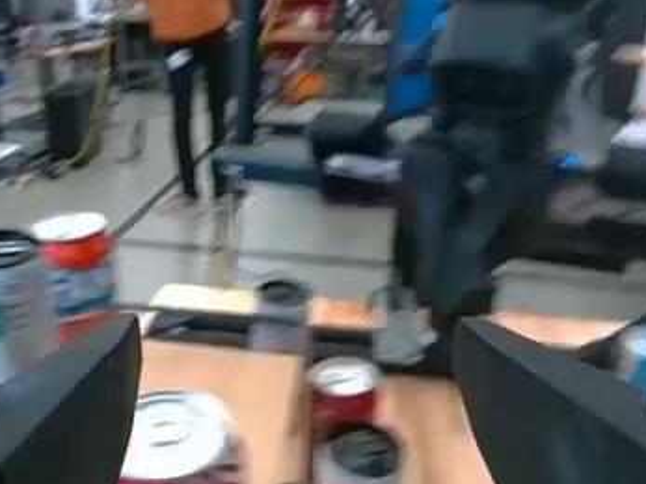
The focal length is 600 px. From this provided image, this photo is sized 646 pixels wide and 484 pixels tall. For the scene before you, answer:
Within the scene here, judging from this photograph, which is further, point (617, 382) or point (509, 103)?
point (509, 103)

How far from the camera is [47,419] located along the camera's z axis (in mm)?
64

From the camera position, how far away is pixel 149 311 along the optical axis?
822 mm

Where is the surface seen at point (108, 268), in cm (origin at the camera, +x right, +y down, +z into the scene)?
(-16.1, 2.0, 43.5)

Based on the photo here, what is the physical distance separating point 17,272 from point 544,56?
0.273 m

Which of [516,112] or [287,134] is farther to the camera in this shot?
[287,134]

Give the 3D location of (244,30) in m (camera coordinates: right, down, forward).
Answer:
(-0.147, -0.393, 1.107)

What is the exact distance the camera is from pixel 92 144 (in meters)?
4.369

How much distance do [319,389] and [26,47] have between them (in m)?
4.582

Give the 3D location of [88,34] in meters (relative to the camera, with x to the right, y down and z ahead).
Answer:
(-1.966, -1.743, 4.816)

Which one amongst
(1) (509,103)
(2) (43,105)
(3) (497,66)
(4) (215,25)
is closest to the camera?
(3) (497,66)

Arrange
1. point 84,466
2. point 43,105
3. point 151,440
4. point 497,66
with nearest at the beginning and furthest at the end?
point 84,466, point 151,440, point 497,66, point 43,105

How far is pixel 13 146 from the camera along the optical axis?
4159 millimetres

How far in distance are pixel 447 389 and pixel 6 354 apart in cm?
53.7

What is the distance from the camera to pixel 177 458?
0.221 meters

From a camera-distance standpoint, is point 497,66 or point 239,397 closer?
point 497,66

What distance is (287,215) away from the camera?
3.646 metres

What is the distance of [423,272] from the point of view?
0.288 m

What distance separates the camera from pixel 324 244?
3286 millimetres

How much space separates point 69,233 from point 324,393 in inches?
9.65

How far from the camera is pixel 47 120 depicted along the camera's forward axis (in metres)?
4.118

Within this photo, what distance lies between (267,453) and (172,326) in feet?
1.375

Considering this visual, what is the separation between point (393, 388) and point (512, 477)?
64.6cm
